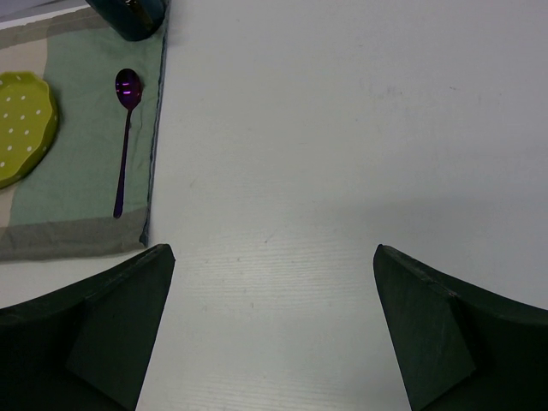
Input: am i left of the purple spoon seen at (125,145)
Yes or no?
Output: no
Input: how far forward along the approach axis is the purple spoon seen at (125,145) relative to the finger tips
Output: Looks like 26.5 cm.
